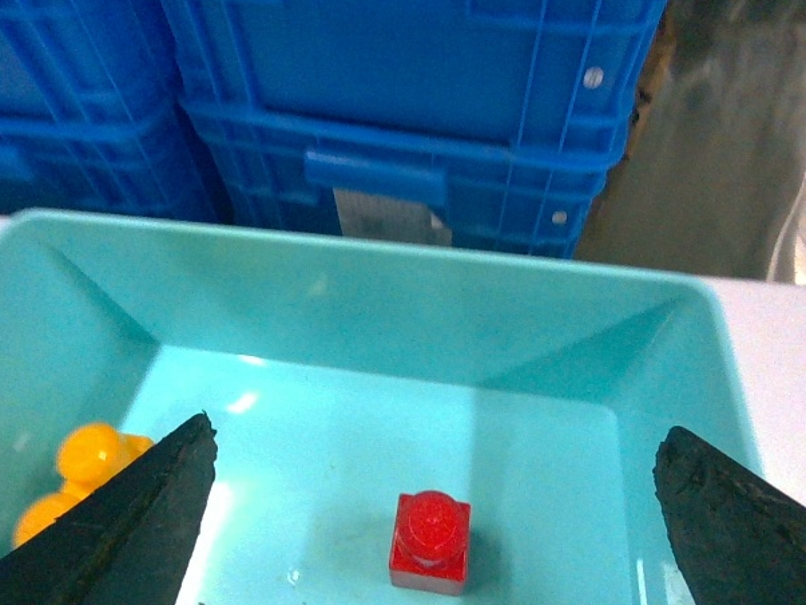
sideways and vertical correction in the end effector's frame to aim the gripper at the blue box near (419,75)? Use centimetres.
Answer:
0.7cm to the right and 3.2cm up
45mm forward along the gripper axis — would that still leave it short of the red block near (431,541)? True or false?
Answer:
True
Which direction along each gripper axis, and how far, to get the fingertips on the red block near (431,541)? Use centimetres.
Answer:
0.8cm to the right, 11.1cm down and 6.1cm forward
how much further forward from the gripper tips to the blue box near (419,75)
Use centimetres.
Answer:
29.2cm
